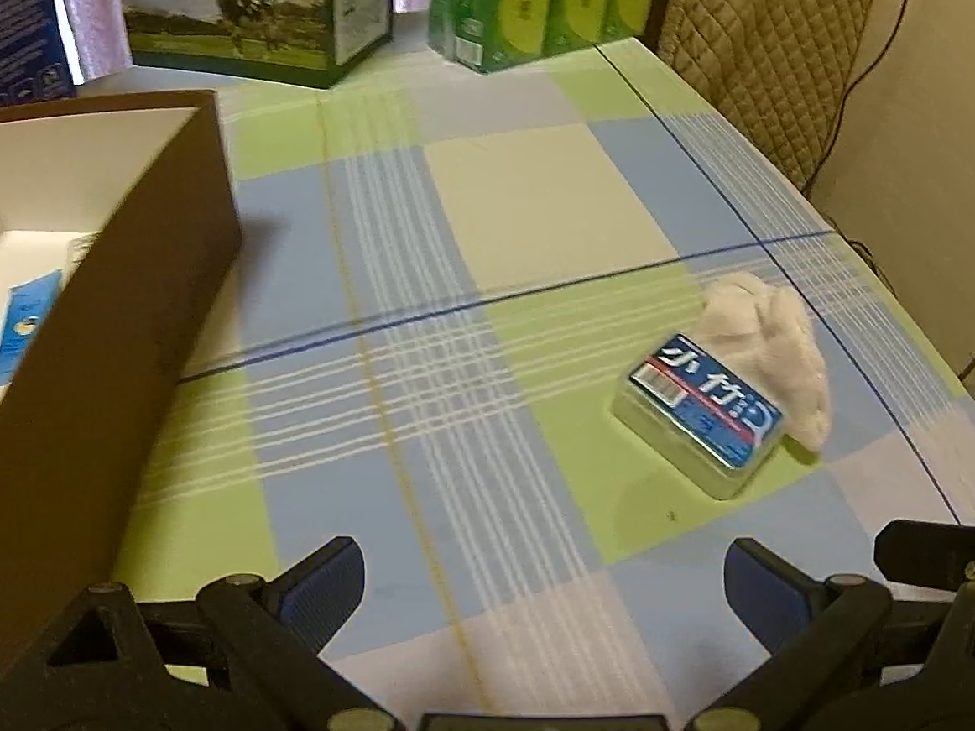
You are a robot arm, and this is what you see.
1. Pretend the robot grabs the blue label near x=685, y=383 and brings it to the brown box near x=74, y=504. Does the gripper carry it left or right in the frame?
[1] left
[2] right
[1] left
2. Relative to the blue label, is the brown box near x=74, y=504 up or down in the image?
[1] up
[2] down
[2] down
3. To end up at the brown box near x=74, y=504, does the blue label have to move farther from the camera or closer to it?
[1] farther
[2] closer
[2] closer
